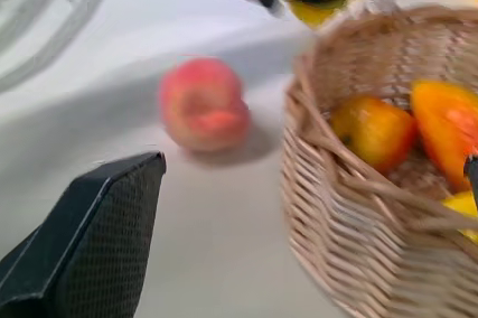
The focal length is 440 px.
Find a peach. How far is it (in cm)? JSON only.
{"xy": [204, 104], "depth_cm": 29.5}
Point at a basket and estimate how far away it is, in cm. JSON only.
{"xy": [408, 245], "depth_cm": 17.3}
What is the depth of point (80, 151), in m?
0.326
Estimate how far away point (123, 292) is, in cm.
7.6
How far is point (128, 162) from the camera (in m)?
0.085
